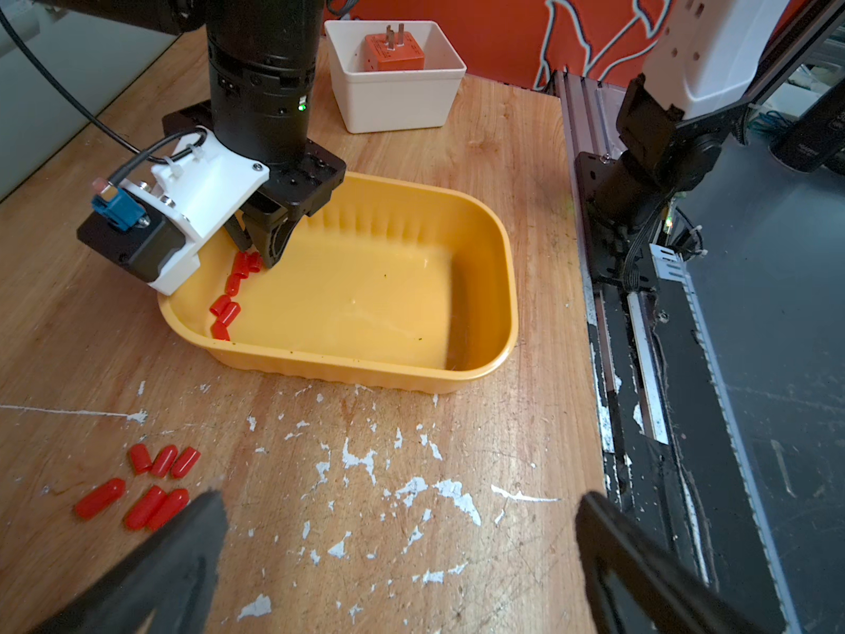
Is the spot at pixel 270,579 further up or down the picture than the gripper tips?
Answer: down
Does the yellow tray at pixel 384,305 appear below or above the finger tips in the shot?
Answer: above
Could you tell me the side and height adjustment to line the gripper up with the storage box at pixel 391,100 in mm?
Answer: left 4 millimeters, up 102 millimeters
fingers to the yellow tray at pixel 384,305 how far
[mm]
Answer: 231 millimeters
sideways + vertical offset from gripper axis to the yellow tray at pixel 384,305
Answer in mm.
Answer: left 9 millimeters, down 55 millimeters
